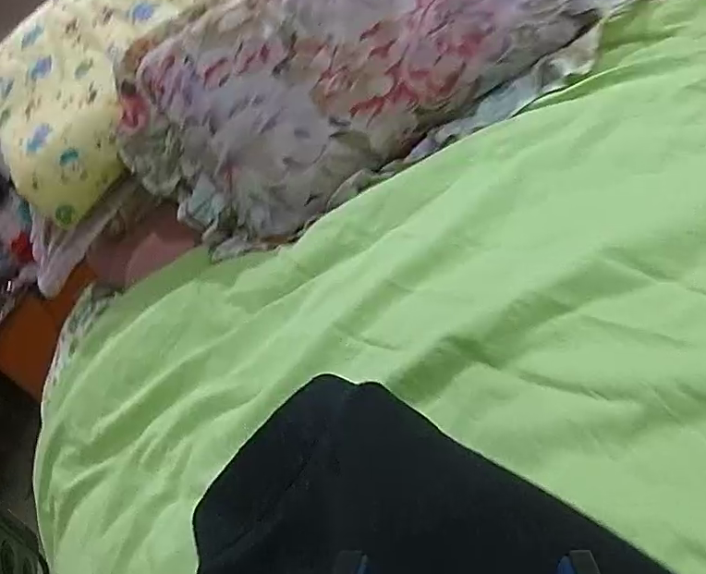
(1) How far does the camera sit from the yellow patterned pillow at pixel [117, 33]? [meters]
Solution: 0.504 m
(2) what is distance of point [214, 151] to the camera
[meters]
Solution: 0.467 m
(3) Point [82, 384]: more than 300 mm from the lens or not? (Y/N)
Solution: Y
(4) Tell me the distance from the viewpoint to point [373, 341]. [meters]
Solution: 0.320 m
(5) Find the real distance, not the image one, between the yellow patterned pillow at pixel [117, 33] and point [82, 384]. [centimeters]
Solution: 34.0 cm
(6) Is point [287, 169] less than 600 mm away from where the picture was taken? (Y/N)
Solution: Y
